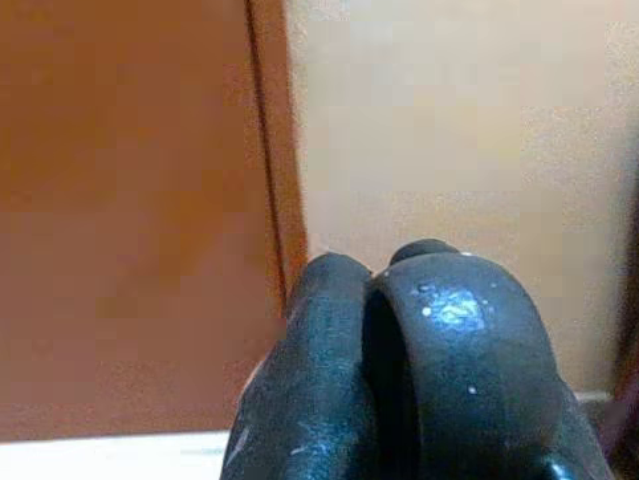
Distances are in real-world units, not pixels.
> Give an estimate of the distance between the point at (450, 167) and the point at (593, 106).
6.9 in
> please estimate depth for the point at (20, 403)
35.5 in
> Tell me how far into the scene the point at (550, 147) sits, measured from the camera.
24.9 in
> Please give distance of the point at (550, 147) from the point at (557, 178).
1.8 in
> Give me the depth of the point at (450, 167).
25.7 in
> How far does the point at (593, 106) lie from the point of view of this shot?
23.7 in
